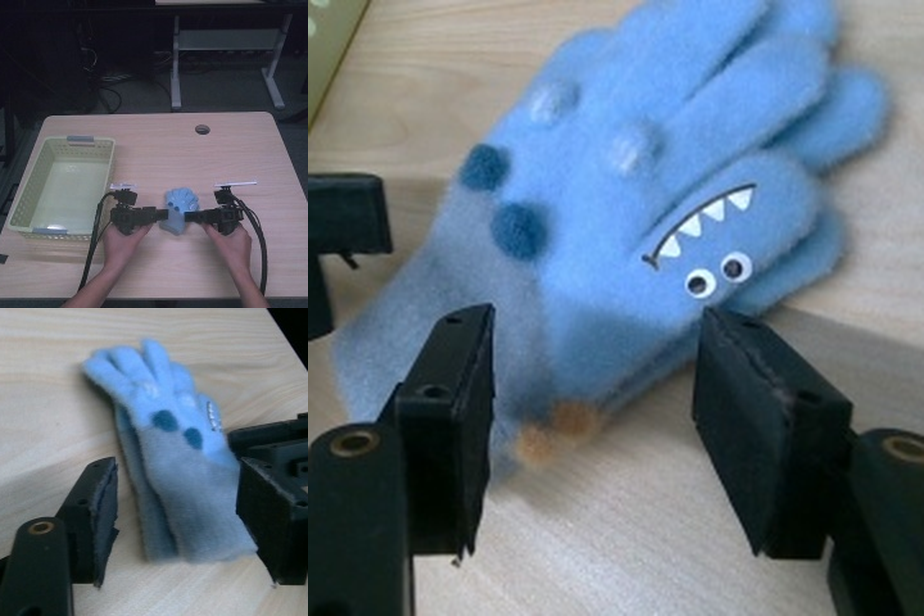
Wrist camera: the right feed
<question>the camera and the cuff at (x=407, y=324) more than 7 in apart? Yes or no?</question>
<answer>no</answer>
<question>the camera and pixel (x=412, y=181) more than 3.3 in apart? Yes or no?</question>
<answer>yes</answer>
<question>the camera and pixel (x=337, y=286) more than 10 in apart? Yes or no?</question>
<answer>no</answer>
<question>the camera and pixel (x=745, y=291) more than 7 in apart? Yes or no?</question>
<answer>no</answer>
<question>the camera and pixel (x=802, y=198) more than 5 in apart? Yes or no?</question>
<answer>no</answer>
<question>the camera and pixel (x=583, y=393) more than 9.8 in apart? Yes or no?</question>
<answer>no</answer>
